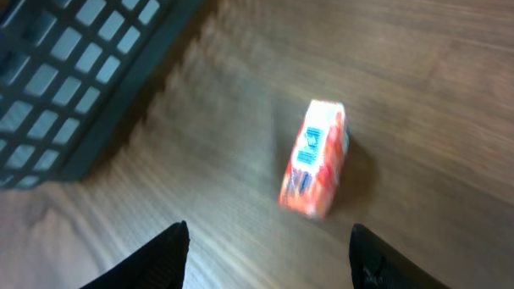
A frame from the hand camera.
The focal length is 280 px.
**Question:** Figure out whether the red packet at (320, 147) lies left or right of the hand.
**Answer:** Right.

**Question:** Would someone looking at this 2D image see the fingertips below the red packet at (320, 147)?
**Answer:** Yes.

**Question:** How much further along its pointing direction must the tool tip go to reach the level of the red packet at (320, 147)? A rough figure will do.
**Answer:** 8 cm.

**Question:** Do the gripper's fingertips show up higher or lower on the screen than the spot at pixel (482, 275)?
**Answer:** Higher.

